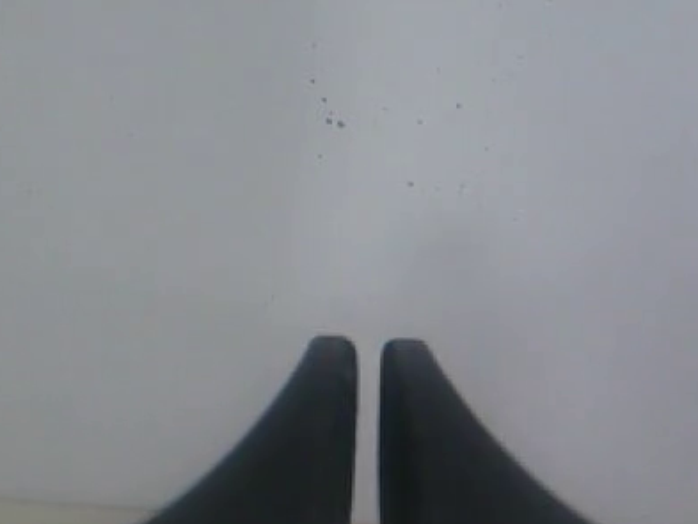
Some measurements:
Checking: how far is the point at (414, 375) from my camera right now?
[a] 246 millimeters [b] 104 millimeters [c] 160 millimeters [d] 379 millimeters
b
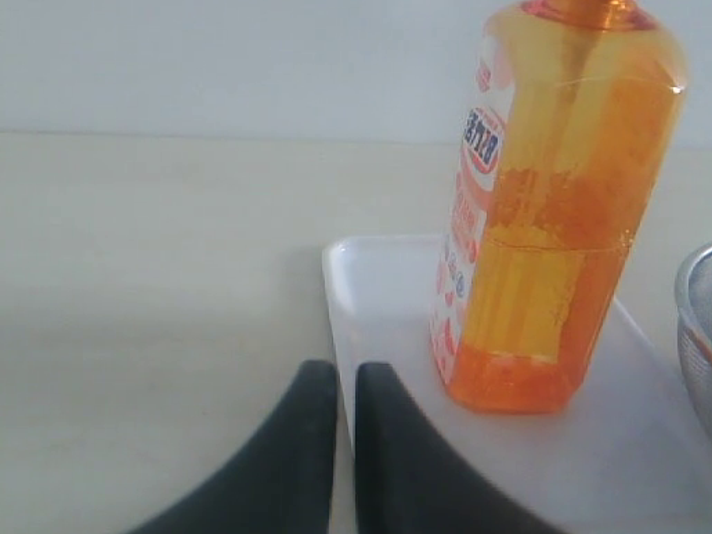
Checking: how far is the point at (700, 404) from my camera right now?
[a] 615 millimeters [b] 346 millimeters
b
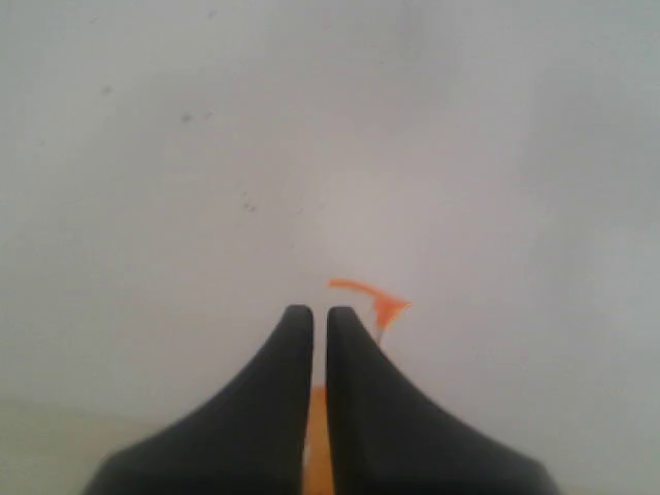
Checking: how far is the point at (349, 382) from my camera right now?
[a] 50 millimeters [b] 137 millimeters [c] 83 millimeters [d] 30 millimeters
c
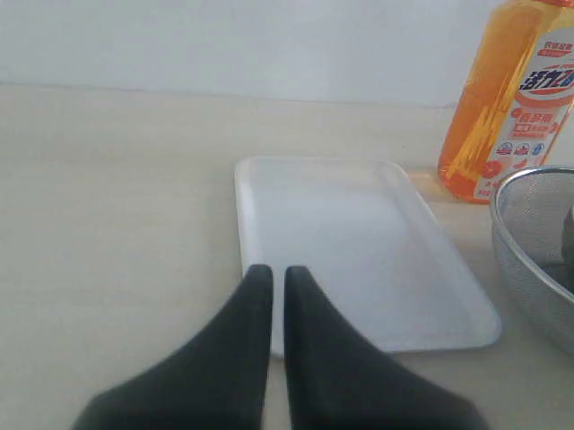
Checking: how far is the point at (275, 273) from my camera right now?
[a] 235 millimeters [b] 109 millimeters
b
